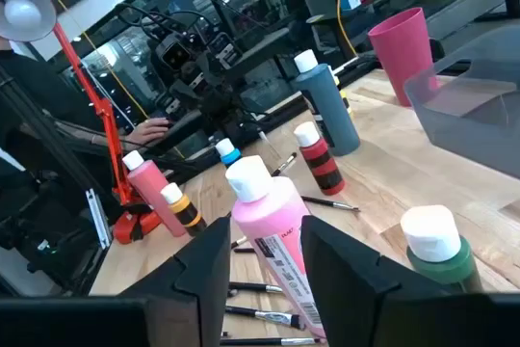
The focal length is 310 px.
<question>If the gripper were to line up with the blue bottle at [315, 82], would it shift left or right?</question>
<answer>right</answer>
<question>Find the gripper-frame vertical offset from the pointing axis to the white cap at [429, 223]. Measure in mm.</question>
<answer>down 30 mm</answer>
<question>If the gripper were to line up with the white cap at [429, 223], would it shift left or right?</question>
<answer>right</answer>
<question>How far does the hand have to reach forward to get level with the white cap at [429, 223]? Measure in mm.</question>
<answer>about 56 mm</answer>
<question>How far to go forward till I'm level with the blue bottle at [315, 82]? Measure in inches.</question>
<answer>about 14.4 in</answer>
